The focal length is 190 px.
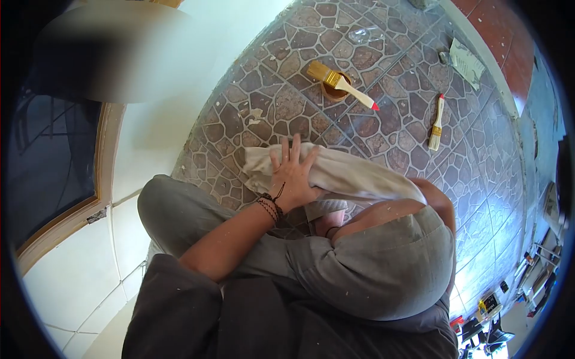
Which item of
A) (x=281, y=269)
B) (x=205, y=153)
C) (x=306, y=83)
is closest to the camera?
(x=281, y=269)

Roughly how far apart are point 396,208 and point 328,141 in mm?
322

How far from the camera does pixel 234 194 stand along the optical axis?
1.836 feet

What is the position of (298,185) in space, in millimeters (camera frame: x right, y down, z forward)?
(18, 7, 357)

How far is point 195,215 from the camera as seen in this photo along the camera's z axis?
0.925ft

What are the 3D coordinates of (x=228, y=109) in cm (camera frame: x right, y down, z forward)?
(-16.9, -20.3, 46.9)

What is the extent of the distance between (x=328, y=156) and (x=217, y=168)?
33.7 centimetres

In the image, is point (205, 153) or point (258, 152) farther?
point (205, 153)

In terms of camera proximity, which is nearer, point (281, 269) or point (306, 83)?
point (281, 269)

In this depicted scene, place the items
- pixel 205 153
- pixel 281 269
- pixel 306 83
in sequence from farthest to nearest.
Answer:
pixel 205 153 > pixel 306 83 > pixel 281 269

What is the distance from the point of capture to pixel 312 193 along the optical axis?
373 millimetres

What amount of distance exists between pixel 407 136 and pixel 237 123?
459mm

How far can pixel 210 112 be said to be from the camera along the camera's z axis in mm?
480

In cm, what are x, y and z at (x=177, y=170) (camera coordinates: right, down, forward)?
(-40.0, -4.1, 57.2)

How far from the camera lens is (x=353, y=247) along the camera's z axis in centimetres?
16.5

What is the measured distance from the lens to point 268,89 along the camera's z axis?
0.431 meters

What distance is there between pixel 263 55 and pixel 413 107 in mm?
413

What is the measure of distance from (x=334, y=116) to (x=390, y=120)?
14.4 centimetres

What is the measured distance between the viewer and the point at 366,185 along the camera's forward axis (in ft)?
1.084

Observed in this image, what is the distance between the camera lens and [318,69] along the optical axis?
0.995 ft

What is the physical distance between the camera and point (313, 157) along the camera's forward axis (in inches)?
15.05

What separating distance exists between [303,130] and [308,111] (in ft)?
0.171
